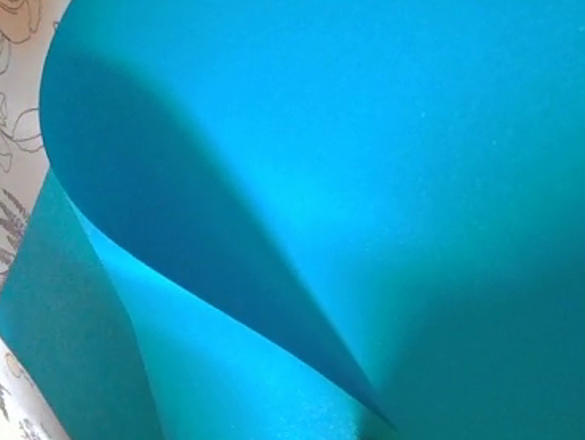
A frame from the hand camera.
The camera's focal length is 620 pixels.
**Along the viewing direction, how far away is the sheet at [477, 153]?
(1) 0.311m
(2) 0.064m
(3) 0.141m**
2

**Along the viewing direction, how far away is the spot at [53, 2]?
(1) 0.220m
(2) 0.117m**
2

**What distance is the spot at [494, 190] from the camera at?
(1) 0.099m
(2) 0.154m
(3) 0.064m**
3

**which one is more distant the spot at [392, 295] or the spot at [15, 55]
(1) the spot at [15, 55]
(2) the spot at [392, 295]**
1

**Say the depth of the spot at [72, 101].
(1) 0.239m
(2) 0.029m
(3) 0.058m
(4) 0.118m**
4

